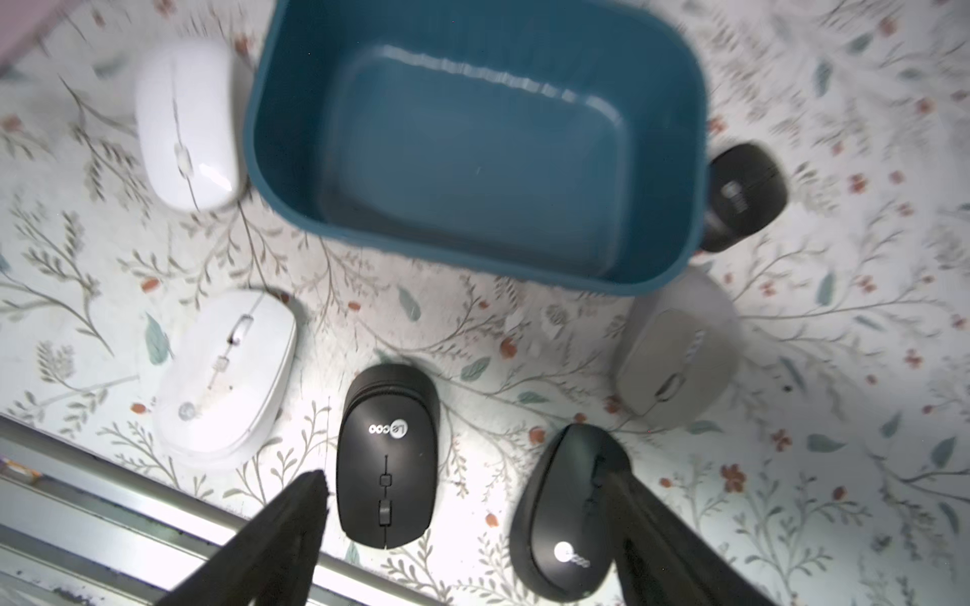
**how far in front of the tool tip is the scroll wheel seen at 240,329, along the approach
[A] 104 millimeters
[B] 64 millimeters
[C] 168 millimeters**
A

**What's the straight-line gap from fingertip to the black mouse seen at 389,425?
[A] 106 millimeters
[B] 51 millimeters
[C] 25 millimeters
[D] 219 millimeters**
A

**Looking at the gripper, is the scroll wheel seen at 240,329 off to its left or its right?
[A] right
[B] left**
B

